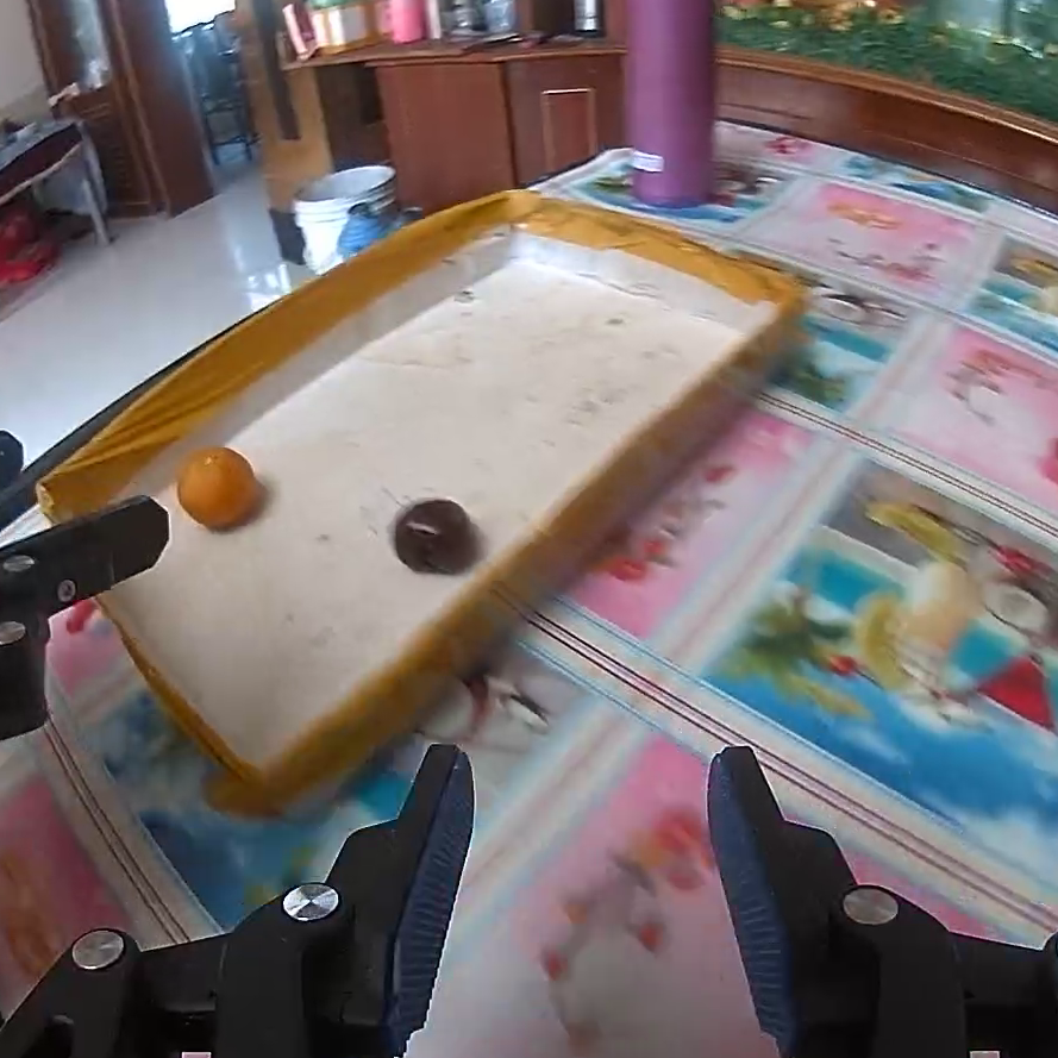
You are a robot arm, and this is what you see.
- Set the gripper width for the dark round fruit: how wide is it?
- 30 mm.
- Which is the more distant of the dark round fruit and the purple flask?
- The purple flask.
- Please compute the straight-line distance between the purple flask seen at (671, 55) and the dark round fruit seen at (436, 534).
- 375 mm.
